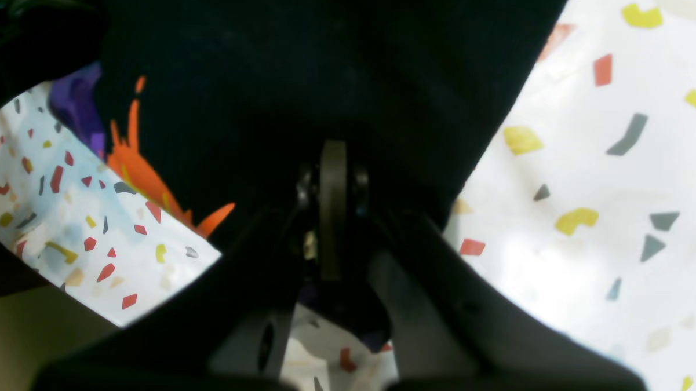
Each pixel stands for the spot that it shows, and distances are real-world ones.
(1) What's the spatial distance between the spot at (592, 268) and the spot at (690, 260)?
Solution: 2.7 centimetres
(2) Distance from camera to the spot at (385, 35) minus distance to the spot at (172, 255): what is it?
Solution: -7.0 centimetres
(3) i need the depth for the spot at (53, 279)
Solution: 20.7 centimetres
